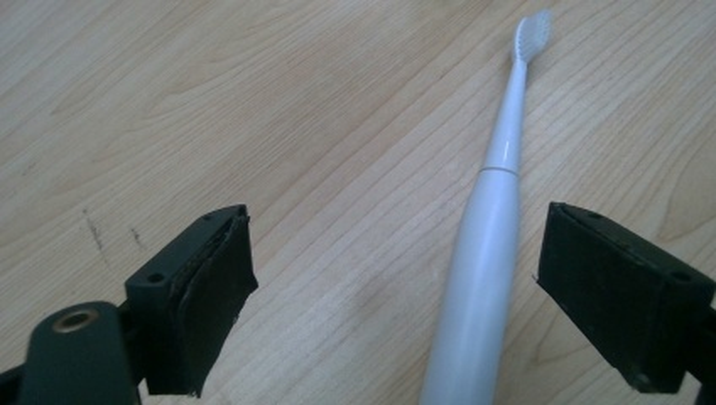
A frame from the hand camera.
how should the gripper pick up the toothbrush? Close the jaws gently around the thick handle and keep clear of the bristles.
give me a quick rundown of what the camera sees A white electric-style toothbrush lies on a light wood-grain surface, with its bristle head toward the top of the view. Two black gripper jaws come in from the left and right sides. The surface also has a couple of small dark scuff marks on the left.
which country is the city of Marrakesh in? Morocco
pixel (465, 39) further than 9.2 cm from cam yes
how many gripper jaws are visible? Two gripper jaws are visible.
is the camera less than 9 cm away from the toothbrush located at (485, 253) no
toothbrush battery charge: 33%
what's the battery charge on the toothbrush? The toothbrush battery is at 33%.
